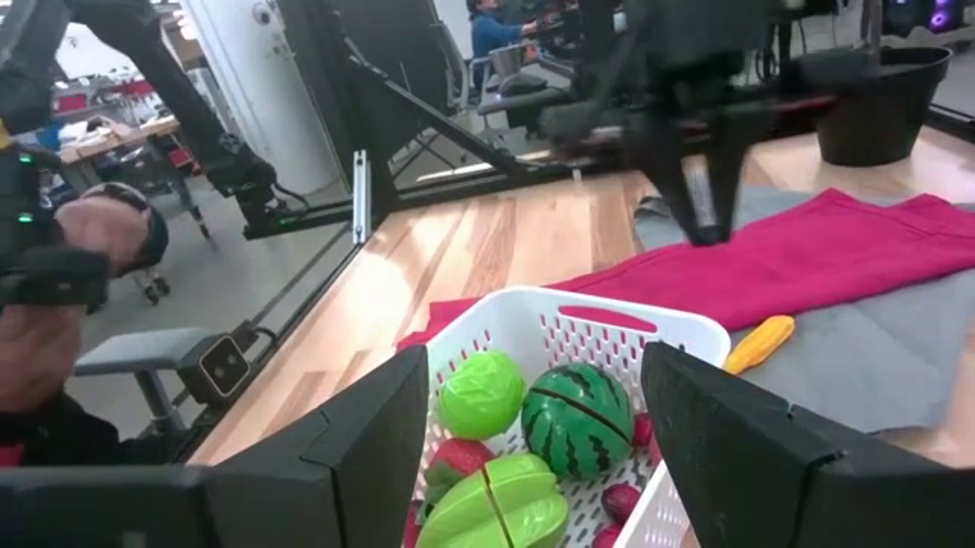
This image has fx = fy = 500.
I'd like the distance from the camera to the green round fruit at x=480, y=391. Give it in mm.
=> approximately 265 millimeters
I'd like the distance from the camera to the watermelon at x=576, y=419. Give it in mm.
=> approximately 253 millimeters
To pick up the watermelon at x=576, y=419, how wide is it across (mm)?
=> approximately 58 millimeters
